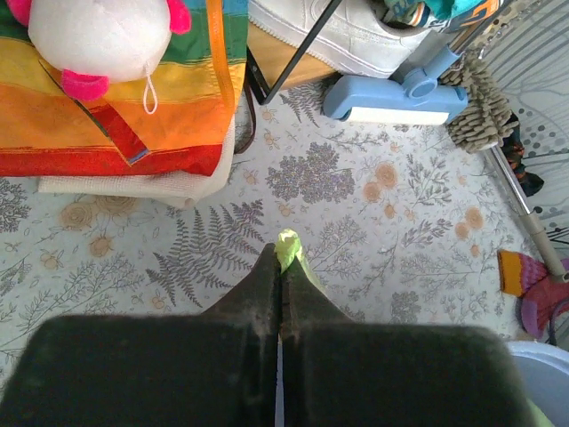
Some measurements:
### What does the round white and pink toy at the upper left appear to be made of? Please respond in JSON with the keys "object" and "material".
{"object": "round white and pink toy", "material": "plush fabric"}

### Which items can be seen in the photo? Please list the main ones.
The photo shows a soft toy, a multicoloured striped fabric item, a blue plastic cleaning tool head, a fluffy grey-brown item, a metal pole and a dark gripper.

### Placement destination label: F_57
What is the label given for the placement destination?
The label given for the placement destination is F_57.

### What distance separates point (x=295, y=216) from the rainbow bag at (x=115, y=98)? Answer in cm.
From point (x=295, y=216) to the rainbow bag at (x=115, y=98) it is 24.0cm.

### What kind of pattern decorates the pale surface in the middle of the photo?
The pale surface is decorated with a botanical pattern of ferns, leaves and flowers.

